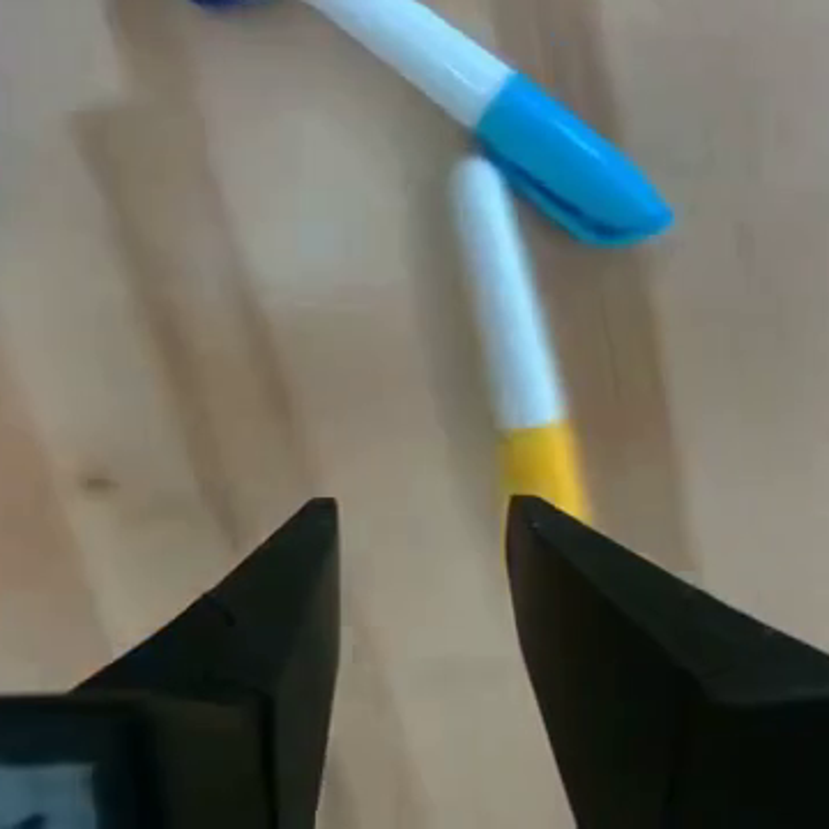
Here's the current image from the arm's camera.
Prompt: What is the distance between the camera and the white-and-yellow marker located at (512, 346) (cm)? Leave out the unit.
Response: 14.5

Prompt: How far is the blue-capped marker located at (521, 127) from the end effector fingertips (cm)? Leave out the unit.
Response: 7.4

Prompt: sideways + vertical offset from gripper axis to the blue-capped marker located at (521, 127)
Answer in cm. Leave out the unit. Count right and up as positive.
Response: [+1.7, +5.6]

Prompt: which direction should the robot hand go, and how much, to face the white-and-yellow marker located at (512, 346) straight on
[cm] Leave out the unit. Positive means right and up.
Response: [+1.8, +1.6]

